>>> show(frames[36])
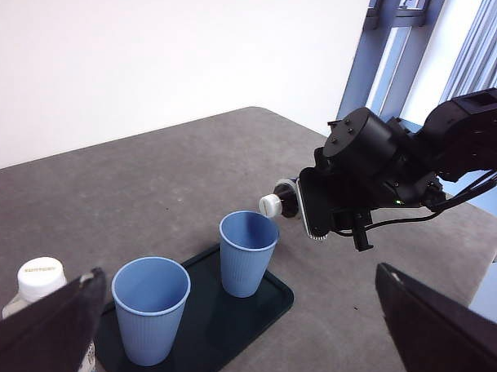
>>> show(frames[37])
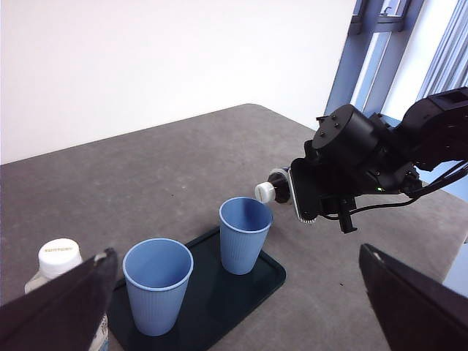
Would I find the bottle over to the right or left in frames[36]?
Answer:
left
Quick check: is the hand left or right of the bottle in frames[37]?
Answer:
right
